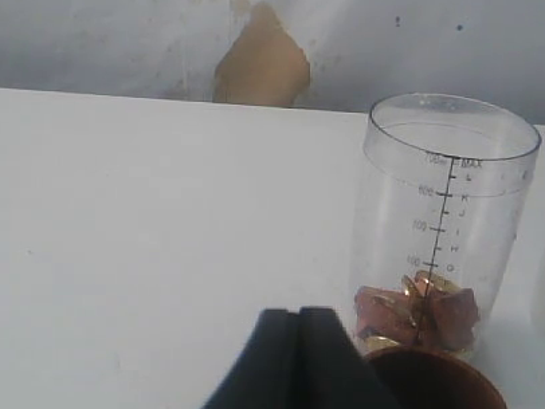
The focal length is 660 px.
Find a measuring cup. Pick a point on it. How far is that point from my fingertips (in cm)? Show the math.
Where the fingertips would meet: pixel (295, 345), depth: about 12.0 cm
Measuring cup: pixel (447, 165), depth: about 29.8 cm
Ahead = object depth - fingertip depth = 29.8 - 12.0 = 17.8 cm
Right of the fingertips: about 7.1 cm
Down from the fingertips: about -3.4 cm
Total distance = sqrt(ahead^2 + right^2 + down^2) = sqrt(17.8^2 + 7.1^2 + (-3.4)^2) = 19.5 cm
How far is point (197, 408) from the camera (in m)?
0.35
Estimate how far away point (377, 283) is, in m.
0.35
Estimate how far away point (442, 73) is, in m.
0.77
